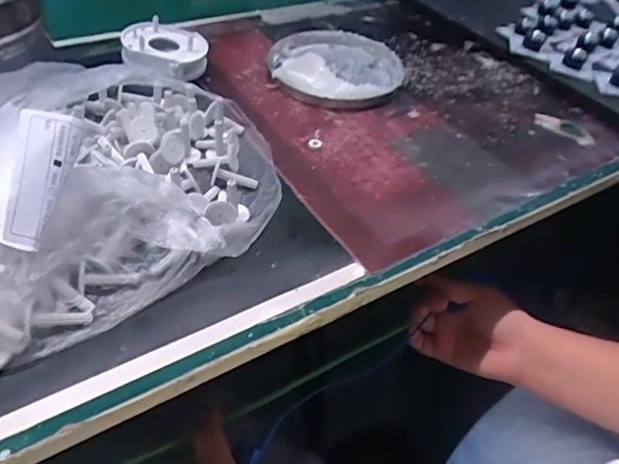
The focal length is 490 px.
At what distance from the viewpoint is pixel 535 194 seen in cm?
38.3

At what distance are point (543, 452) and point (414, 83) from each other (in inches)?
13.90

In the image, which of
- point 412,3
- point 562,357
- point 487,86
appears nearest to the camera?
point 562,357

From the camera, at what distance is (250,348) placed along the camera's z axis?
269 millimetres

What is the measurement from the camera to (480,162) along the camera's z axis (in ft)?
1.320

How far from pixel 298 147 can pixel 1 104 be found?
0.668 ft

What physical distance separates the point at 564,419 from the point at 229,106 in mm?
386

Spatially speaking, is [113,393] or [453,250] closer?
[113,393]

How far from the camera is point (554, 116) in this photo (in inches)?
17.93

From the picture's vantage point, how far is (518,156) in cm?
42.0

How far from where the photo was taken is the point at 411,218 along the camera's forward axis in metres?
0.351

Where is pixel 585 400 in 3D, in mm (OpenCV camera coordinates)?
(212, 129, 379)

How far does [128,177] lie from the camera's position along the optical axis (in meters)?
0.298

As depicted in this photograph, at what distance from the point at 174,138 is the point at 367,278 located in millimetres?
171

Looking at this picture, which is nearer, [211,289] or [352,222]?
[211,289]

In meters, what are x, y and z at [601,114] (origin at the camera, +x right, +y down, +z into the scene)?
(0.276, -0.111, 0.464)

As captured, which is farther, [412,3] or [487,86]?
[412,3]

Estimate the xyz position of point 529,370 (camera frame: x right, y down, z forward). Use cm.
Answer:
(17.5, 11.0, 39.3)

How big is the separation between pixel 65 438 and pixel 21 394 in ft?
0.110

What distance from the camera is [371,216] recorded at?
34.7 centimetres

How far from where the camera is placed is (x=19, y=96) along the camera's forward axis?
0.309 m

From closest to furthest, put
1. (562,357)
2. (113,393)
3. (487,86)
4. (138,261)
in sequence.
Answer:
(113,393) → (138,261) → (562,357) → (487,86)

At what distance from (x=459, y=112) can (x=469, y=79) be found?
0.253 feet
